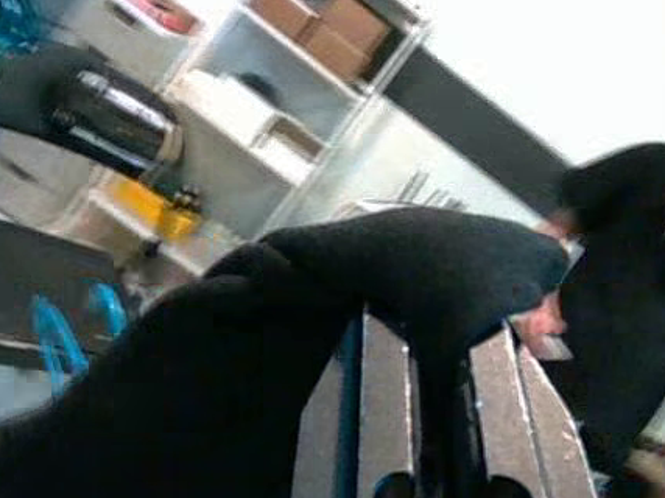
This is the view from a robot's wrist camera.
What is the distance between the camera and the spot at pixel 189,366? I need it in centimeters.
Looks like 11.8cm.
Camera distance of the spot at pixel 309,450? I need it in centimeters.
It's about 7.0cm away.
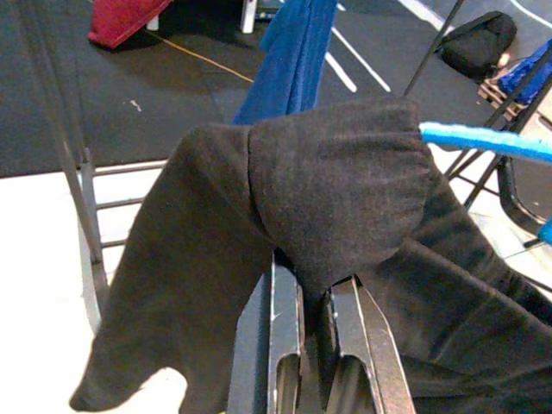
What is the distance between the camera and the spot at pixel 414,276? I need it in centimeters.
Looks like 10.6cm.
Camera distance of the spot at pixel 466,320? I need it in centimeters.
It's about 11.6cm away.
